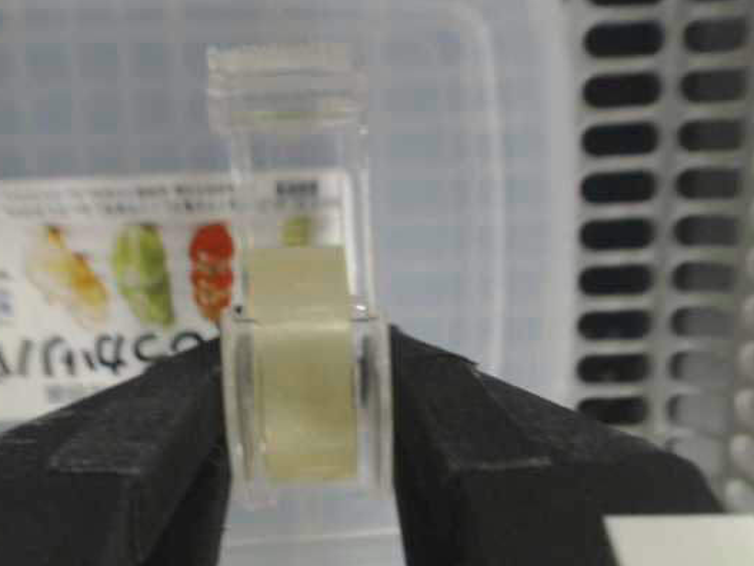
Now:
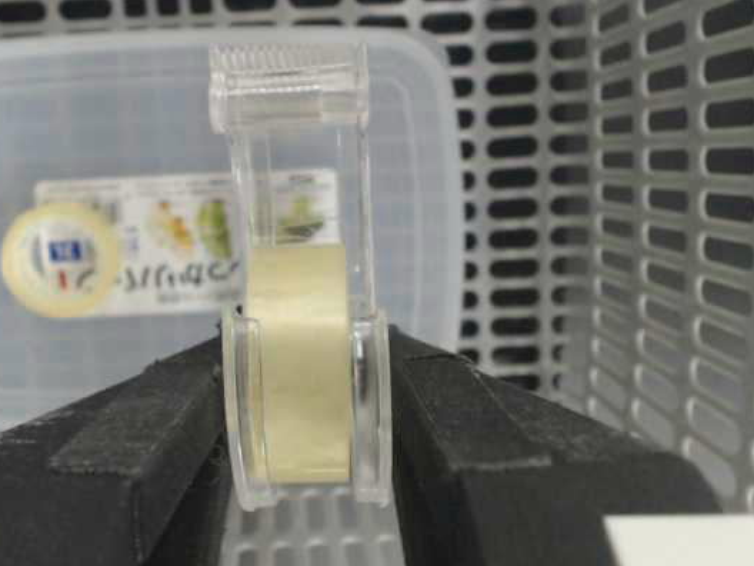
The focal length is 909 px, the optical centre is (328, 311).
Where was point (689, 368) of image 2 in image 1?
out of view
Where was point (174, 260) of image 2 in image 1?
[75, 329]
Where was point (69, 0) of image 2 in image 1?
out of view
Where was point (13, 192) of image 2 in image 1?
out of view
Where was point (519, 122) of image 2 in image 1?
[631, 99]
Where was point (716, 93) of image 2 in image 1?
out of view
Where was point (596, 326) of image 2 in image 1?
[750, 413]
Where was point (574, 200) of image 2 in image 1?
[715, 219]
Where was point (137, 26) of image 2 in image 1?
out of view
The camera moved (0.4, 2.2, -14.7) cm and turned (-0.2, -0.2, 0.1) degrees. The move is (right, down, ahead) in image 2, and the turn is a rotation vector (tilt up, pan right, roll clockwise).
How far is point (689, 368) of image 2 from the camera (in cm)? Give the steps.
Same point in image 1: out of view, so can't triangulate
Depth by eye ≈ 34.7 cm
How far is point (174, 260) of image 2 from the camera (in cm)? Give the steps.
Same point in image 1: (75, 329)
Lens distortion: small
Without the rotation = (75, 329) rotated by (0.2, 0.2, -0.1) degrees = (78, 326)
Disparity in x = 78 − 174 = -96 px
Pixels from centre = 78 − 328 = -250 px
Depth = (focal length × move right − pixels from centre × move ahead) / disparity = (909 × 0.4 − (-250) × (-14.7)) / (-96) = (363.6 − 3675) / (-96) = -3311.4 / (-96) = 34.5 cm
